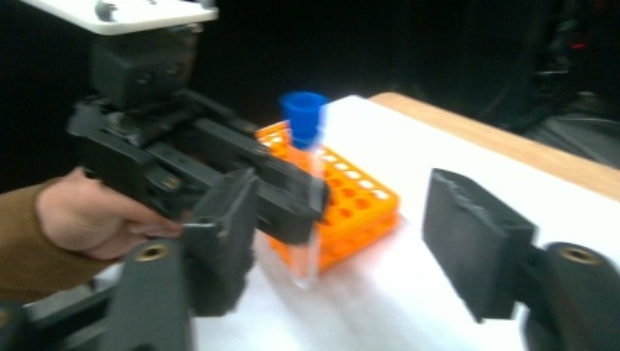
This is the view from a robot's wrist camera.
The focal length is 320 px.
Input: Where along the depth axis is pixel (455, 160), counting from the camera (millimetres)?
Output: 430 mm
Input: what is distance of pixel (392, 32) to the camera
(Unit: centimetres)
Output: 150.5 cm
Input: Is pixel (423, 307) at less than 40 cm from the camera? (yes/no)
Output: Yes
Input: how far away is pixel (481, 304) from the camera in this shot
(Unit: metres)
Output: 0.077 m
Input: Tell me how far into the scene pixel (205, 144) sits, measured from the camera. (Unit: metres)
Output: 0.188 m
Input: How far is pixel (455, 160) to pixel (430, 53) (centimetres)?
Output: 122.6 cm
